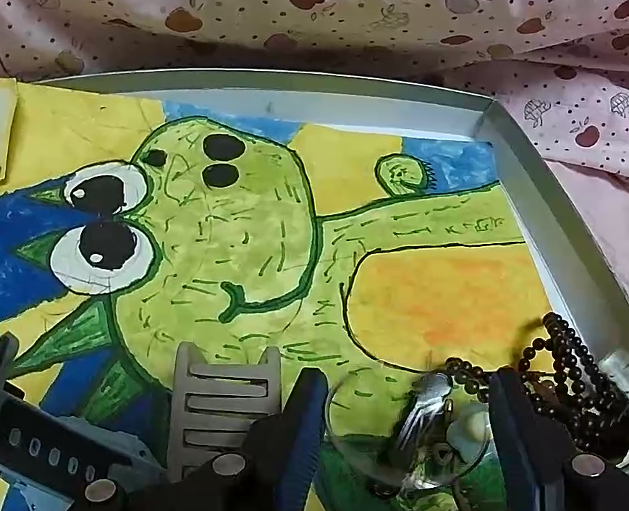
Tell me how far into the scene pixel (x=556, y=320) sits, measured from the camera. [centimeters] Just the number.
18.0
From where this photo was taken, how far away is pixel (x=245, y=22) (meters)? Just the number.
0.216
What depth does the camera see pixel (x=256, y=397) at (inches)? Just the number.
4.5
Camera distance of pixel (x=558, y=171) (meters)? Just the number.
0.295
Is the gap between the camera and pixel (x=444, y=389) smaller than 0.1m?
No.
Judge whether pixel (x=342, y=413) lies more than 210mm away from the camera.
No.
